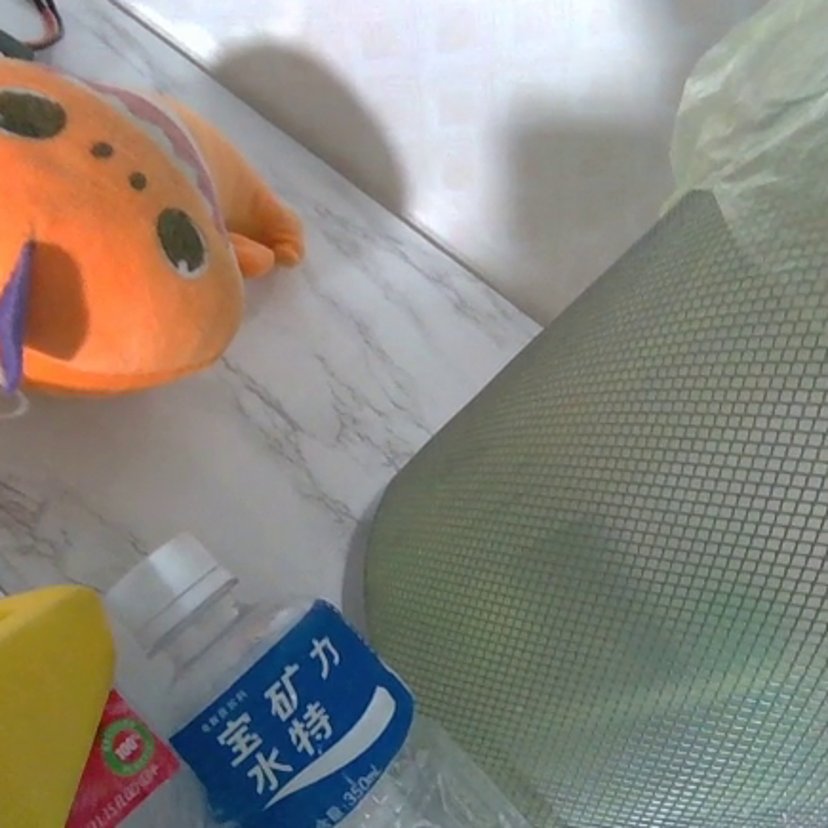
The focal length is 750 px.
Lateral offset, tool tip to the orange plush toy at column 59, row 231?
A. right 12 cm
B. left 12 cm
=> B. left 12 cm
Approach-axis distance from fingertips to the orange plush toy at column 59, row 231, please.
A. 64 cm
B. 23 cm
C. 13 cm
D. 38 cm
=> C. 13 cm
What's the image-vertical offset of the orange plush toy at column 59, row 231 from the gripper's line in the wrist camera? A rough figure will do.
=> up 1 cm
